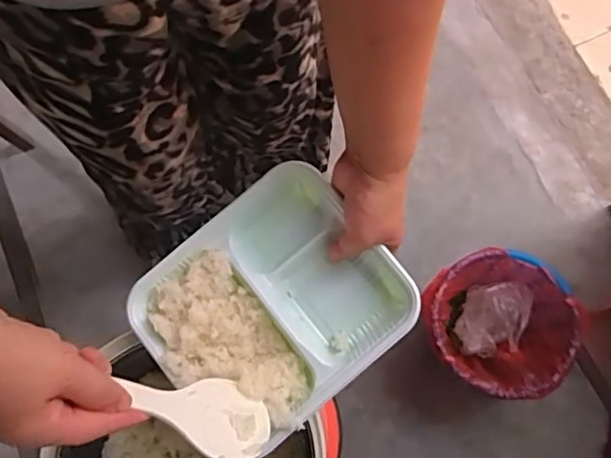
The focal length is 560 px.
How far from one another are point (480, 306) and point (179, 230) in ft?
1.96

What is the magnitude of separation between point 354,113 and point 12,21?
0.28m

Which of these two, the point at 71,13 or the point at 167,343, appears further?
the point at 167,343

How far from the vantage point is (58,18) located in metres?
0.42

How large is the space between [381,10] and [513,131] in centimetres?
106.1

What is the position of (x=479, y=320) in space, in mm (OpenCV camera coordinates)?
(334, 176, 1077)

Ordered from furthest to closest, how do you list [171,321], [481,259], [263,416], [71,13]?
[481,259] → [171,321] → [263,416] → [71,13]

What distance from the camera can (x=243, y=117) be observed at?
766mm

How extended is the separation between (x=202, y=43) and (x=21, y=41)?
18.2 cm

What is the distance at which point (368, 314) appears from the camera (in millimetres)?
517

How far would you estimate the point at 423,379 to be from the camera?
1.19m

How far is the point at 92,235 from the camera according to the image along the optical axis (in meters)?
1.35

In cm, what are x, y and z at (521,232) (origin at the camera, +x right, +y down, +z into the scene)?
(47.9, 0.8, 123.5)

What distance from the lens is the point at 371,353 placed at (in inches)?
19.26

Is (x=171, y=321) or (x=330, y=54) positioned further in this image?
(x=171, y=321)

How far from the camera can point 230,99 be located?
71.6 cm

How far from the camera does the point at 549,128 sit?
135.3cm

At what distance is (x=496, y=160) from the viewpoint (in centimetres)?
131.3

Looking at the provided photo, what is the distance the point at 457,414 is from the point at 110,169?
85.0cm

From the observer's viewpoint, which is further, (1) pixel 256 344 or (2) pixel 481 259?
(2) pixel 481 259

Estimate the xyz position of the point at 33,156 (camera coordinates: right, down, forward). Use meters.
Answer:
(-0.653, -0.175, 1.371)

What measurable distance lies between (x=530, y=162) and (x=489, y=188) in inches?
4.63

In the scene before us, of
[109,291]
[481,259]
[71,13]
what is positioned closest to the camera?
[71,13]
